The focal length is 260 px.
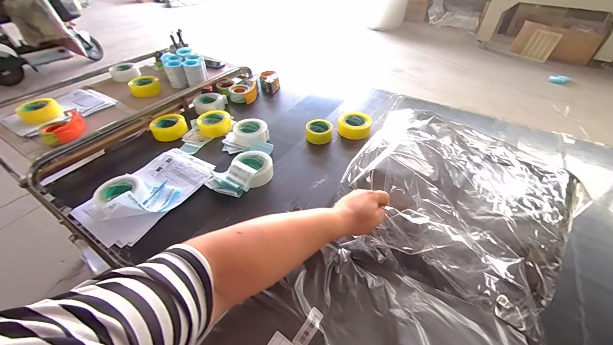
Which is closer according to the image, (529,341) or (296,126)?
(529,341)

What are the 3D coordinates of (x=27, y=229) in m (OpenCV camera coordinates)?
(-1.040, 0.211, 0.984)

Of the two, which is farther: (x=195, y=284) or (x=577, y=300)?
(x=577, y=300)

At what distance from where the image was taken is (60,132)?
628 millimetres

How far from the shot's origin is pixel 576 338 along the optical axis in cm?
52.8

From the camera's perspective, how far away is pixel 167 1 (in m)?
1.72

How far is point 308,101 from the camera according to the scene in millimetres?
1114

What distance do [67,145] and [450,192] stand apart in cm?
90.7

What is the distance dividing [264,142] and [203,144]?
19.7 centimetres

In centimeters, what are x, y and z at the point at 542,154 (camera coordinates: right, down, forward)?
(79.4, -6.0, 88.7)

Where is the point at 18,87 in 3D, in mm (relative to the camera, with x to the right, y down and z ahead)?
(-930, -275, 852)

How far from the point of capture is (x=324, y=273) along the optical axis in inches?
17.23

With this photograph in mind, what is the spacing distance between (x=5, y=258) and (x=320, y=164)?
1146mm

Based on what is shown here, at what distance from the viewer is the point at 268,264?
348mm

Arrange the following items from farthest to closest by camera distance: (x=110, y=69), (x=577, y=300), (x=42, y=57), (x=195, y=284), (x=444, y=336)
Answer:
1. (x=42, y=57)
2. (x=110, y=69)
3. (x=577, y=300)
4. (x=444, y=336)
5. (x=195, y=284)

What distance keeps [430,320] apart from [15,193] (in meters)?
1.37

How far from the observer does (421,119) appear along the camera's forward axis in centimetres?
78.2

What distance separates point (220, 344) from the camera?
36.3 cm

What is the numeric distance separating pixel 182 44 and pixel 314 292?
3.432 ft

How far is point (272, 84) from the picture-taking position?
106.3 cm

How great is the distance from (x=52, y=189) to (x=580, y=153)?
1585mm

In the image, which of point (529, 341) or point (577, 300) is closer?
point (529, 341)

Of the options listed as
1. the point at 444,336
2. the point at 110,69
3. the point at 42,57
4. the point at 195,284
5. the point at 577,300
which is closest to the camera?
the point at 195,284
